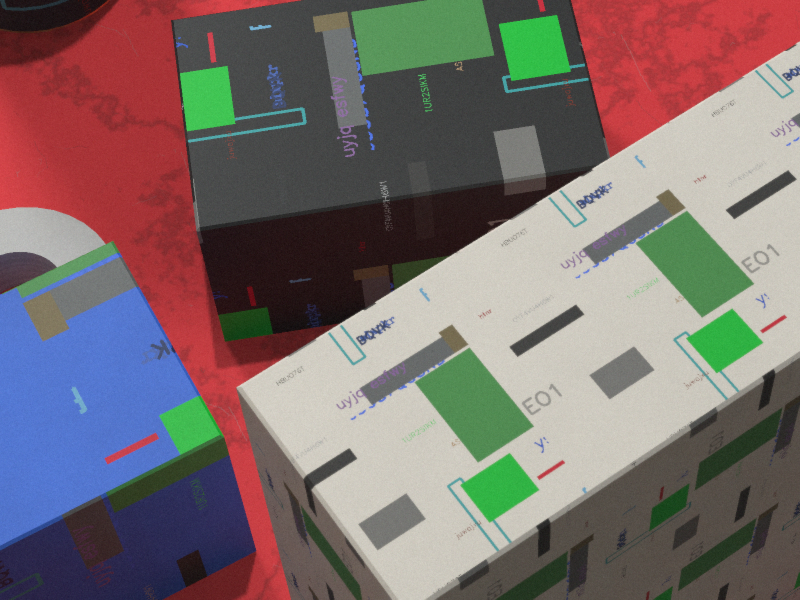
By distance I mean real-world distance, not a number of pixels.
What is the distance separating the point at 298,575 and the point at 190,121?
17.9cm

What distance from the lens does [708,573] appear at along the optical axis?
18.53 inches

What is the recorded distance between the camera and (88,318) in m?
0.551

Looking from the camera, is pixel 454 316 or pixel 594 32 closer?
pixel 454 316

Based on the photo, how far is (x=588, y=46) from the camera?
26.88 inches

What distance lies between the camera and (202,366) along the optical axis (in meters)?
0.629

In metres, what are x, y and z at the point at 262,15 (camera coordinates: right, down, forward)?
(-0.041, -0.085, 0.614)

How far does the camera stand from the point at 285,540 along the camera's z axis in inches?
17.80

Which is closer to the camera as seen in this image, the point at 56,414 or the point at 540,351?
the point at 540,351

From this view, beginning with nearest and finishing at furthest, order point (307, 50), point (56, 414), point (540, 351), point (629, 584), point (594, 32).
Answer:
point (540, 351) < point (629, 584) < point (56, 414) < point (307, 50) < point (594, 32)

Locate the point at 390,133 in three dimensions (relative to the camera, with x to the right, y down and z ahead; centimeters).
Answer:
(-0.3, -4.8, 58.9)

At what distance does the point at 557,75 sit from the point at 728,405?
221mm

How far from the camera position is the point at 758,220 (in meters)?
0.413

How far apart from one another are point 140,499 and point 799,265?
204 millimetres

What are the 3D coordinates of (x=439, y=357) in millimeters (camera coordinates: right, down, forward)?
(8, 11, 401)

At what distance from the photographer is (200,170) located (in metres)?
0.586

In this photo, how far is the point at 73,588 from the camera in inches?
21.88

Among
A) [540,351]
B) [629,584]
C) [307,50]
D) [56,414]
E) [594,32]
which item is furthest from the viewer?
[594,32]

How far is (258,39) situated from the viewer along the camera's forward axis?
23.98 inches

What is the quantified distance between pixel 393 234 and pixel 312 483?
0.696 feet

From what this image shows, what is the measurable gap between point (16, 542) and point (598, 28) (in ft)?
0.916
